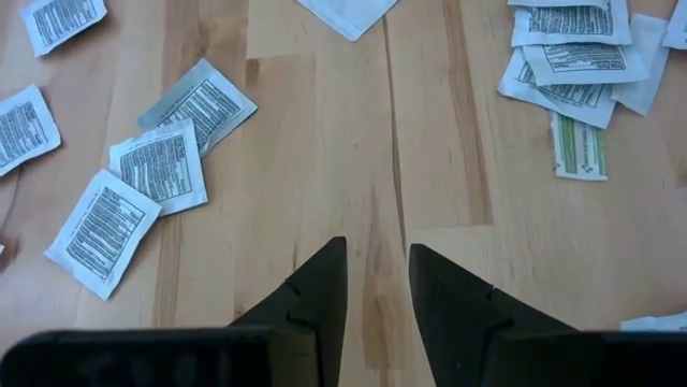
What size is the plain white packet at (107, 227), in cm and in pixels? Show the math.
Actual size ≈ 5.7 cm
Opposite edges: (75, 277), (133, 188)
Size in the image = √((133 − 75)² + (277 − 188)²) = 106 px
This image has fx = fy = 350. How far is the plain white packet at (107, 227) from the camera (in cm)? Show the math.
Depth = focal length × actual size / size in the image = 350 × 5.7 / 106 = 18.8 cm
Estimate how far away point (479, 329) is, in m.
0.06
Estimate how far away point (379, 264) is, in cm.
17.0
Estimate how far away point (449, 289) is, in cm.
7.5
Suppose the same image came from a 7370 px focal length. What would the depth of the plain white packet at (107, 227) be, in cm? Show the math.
Depth = focal length × actual size / size in the image = 7370 × 5.7 / 106 = 396.3 cm
